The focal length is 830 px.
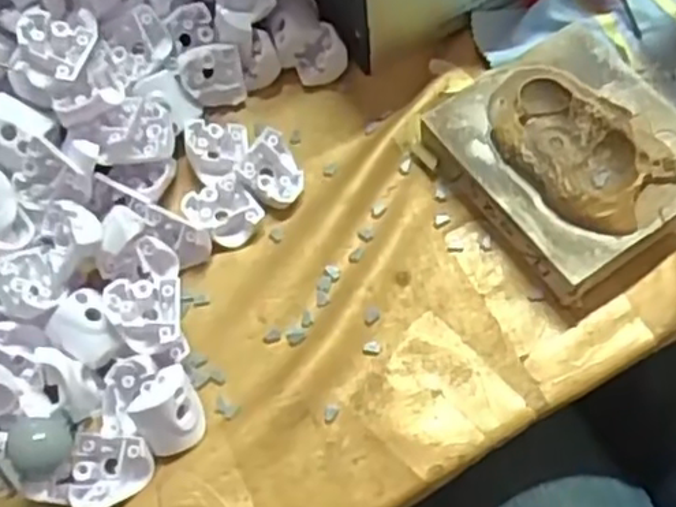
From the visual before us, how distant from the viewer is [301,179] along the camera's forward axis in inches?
16.56

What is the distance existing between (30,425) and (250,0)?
240mm

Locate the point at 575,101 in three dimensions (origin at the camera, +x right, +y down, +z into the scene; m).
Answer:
(0.117, -0.075, 0.401)

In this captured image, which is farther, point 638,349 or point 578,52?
point 578,52

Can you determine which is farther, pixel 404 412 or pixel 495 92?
pixel 495 92

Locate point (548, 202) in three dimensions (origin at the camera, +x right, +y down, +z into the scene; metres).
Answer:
(0.098, -0.024, 0.380)

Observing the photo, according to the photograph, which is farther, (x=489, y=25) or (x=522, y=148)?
(x=489, y=25)

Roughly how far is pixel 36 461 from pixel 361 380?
0.455 feet

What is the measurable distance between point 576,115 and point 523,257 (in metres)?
0.077

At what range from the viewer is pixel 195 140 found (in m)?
0.425

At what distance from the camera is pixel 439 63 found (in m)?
0.446

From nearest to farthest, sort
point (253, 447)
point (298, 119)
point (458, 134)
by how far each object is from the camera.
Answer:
point (253, 447) < point (458, 134) < point (298, 119)

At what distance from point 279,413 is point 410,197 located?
128 millimetres

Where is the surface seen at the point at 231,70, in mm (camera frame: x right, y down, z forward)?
(-56, -97, 446)

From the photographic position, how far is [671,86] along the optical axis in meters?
0.439

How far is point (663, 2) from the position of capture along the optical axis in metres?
0.461

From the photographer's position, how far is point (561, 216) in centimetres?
37.8

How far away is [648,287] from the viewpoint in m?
0.387

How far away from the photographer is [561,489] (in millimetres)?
402

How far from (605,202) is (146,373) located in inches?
8.70

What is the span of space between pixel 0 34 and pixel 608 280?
0.320 meters

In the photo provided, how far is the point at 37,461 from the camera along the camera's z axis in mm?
338

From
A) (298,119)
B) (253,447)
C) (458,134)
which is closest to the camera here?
(253,447)
